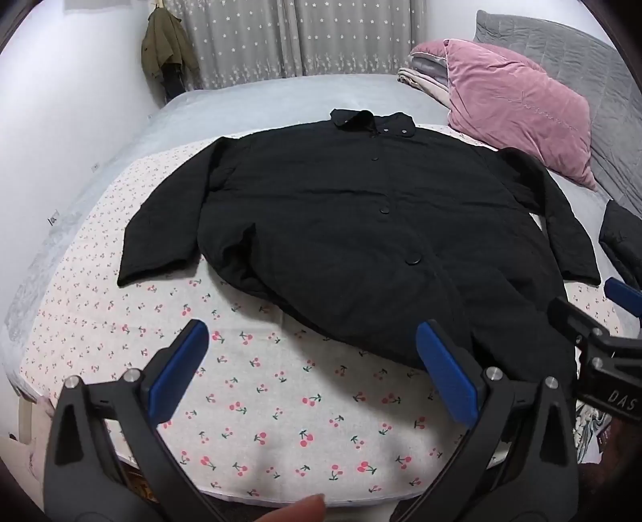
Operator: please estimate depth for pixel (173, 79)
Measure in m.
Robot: 1.36
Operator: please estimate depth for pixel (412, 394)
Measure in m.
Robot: 0.17
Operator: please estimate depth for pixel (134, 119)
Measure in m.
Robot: 1.25
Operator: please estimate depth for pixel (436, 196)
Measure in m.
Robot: 0.33
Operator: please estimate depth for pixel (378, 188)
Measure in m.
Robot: 0.34
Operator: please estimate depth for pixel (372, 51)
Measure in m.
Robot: 1.57
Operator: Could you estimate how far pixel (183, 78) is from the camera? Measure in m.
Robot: 1.44
